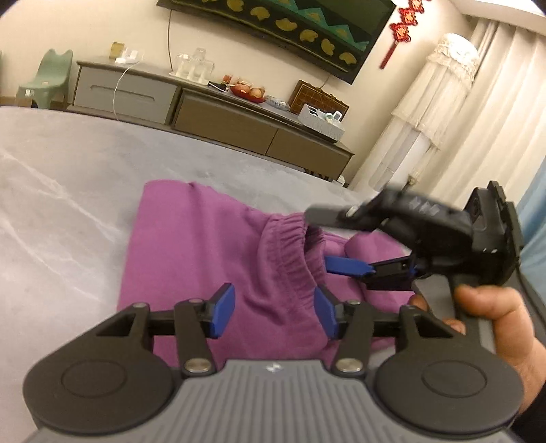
<question>Depth estimate for the grey table located at column 61, row 191, please.</question>
<answer>around 25 cm</answer>
<question>Depth estimate for the surface at column 134, row 42, please.</question>
<answer>around 110 cm</answer>
<question>Depth estimate for the surface at column 256, row 54, please.</question>
<answer>around 136 cm</answer>
<question>Depth estimate for the surface at column 249, row 37, please.</question>
<answer>around 128 cm</answer>
